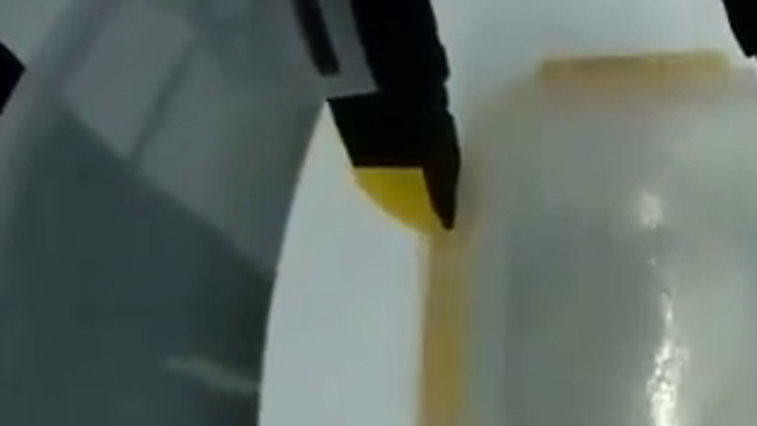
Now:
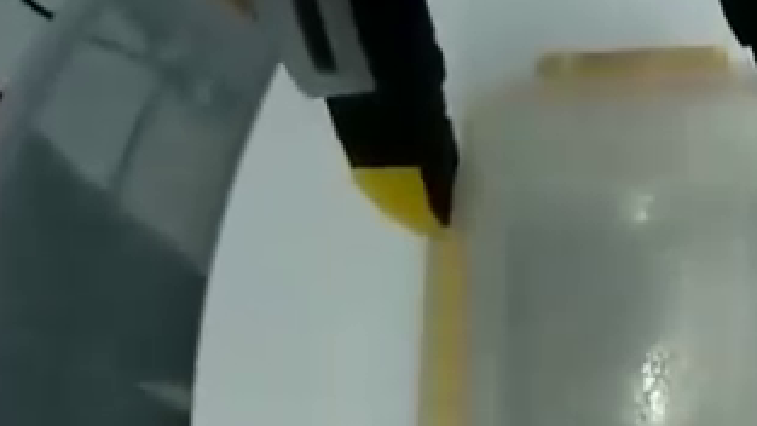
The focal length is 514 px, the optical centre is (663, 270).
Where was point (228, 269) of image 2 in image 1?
[328, 162]
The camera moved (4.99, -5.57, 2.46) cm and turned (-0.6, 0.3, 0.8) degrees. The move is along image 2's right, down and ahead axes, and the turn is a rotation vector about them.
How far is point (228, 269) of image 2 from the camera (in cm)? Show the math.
Same point in image 1: (328, 162)
Lens distortion: too large to triangulate
Depth by eye ≈ 19.7 cm
